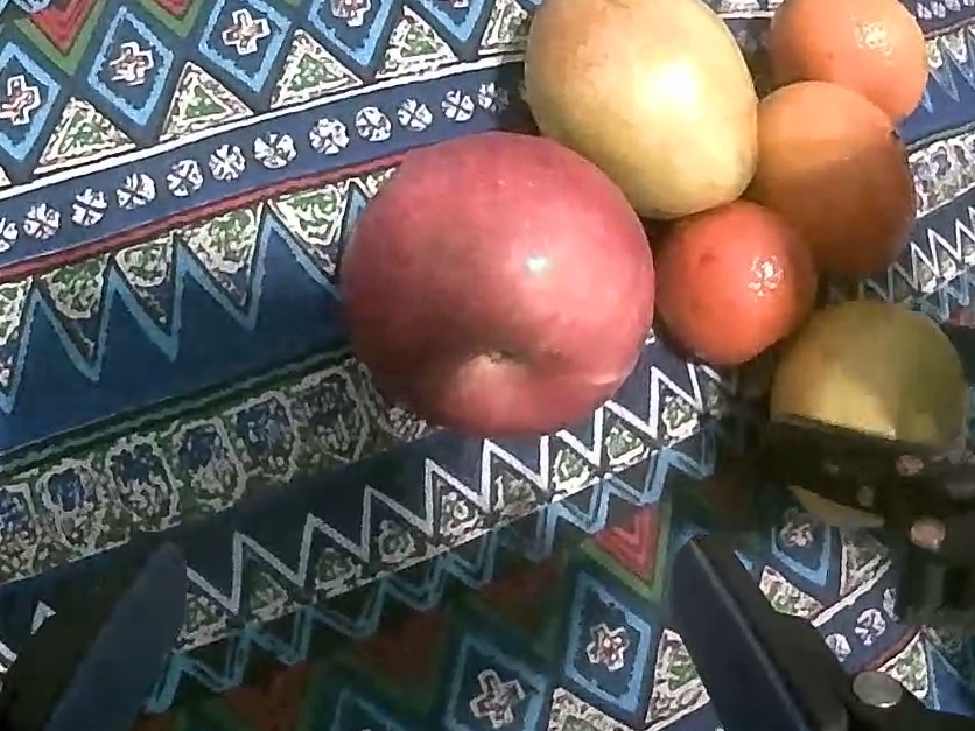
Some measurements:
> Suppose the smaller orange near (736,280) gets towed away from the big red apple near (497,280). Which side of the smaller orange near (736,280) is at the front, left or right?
Right.
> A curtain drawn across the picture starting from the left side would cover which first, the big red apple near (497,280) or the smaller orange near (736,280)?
The big red apple.
